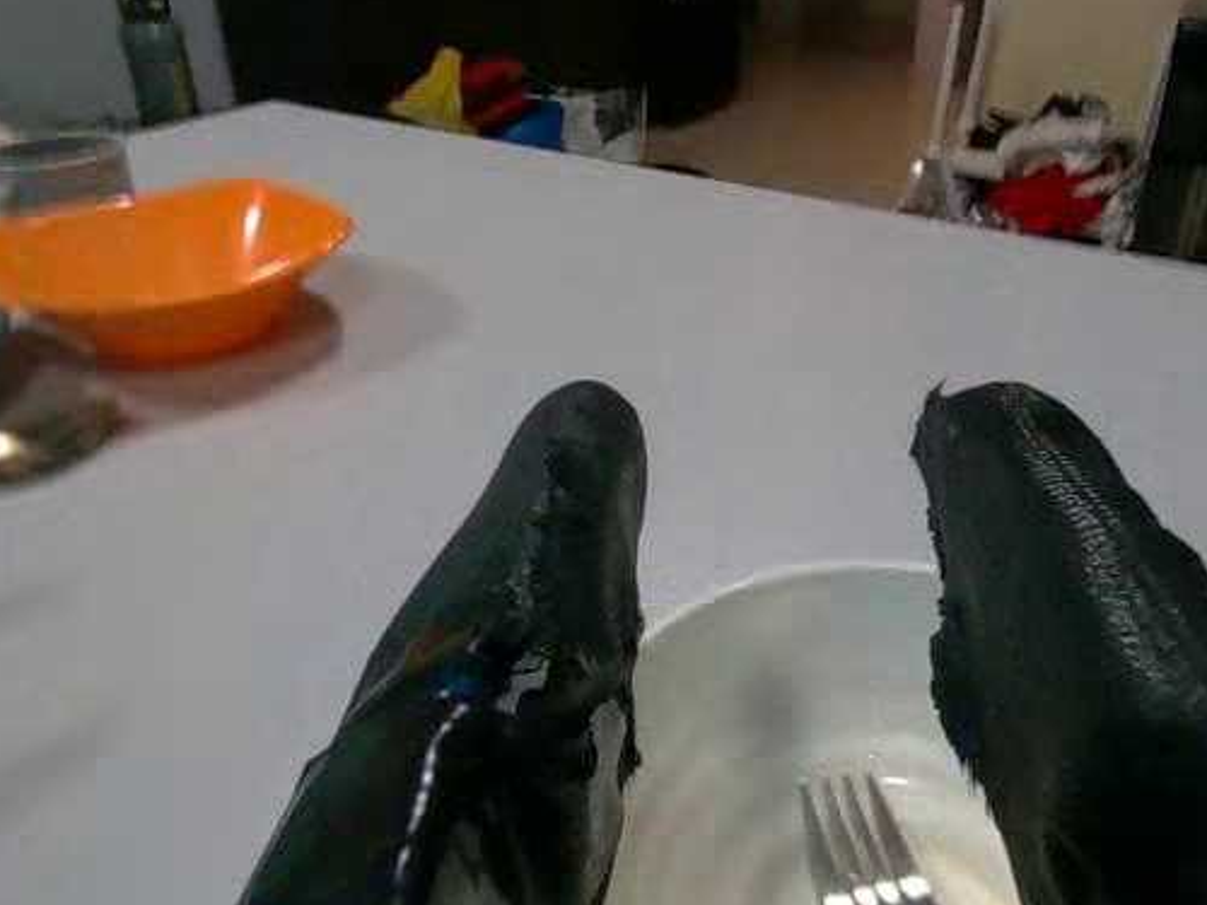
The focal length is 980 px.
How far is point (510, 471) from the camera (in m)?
0.08
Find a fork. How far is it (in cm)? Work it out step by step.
Position in the image: (863, 862)
Opposite edges: (809, 857), (903, 837)
Size in pixels = √((903 - 809)² + (857 - 837)²) = 96 px
Real size ≈ 2.4 cm
Depth = focal length · real size / size in pixels = 980 · 2.4 / 96 = 24.5 cm
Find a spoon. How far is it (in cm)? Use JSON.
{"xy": [51, 440], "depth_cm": 41.7}
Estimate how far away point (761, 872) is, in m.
0.23
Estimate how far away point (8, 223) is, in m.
0.54
